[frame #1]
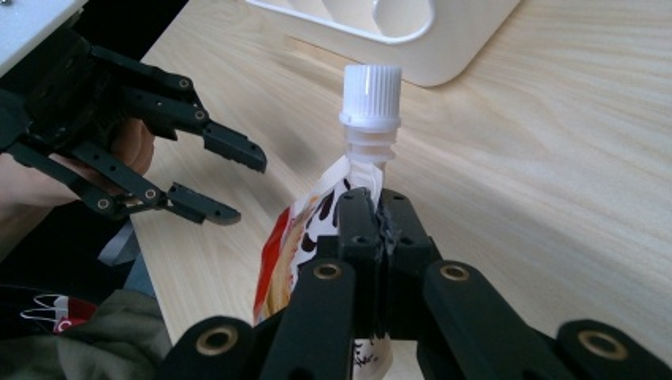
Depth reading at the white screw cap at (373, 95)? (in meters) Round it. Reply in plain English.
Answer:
The camera is 0.10 metres from the white screw cap at (373, 95).
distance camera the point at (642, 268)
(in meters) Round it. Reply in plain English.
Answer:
It's roughly 0.13 metres from the lens.
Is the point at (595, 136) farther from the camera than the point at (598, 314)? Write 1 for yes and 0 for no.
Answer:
1
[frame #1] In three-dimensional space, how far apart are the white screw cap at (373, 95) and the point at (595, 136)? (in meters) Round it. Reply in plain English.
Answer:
About 0.12 metres apart.
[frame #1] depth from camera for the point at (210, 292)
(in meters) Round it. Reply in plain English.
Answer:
I'd say 0.25 metres.
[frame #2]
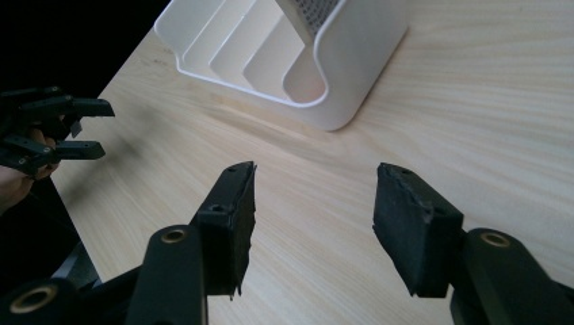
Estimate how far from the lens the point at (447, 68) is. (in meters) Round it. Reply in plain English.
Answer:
Looks like 0.22 metres.
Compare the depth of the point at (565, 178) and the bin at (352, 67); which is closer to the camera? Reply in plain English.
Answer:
The point at (565, 178) is in front.
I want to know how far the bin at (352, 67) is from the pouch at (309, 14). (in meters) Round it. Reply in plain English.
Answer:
It's about 0.05 metres.
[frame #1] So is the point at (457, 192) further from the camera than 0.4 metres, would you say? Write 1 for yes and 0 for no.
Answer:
0
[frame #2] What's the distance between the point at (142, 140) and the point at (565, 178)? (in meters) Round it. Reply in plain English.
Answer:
It's about 0.43 metres.
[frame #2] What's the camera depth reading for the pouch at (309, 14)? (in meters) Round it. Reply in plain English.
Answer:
Estimated at 0.17 metres.
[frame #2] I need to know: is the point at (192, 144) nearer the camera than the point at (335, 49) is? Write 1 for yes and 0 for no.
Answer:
0
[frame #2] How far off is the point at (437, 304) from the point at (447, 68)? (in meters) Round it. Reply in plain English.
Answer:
~0.17 metres
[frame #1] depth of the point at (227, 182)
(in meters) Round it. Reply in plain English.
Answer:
Around 0.29 metres.
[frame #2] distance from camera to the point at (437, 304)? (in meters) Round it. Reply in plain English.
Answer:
The point at (437, 304) sits about 0.16 metres away.
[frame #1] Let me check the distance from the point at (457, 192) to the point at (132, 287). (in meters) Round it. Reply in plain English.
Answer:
They're about 0.45 metres apart.
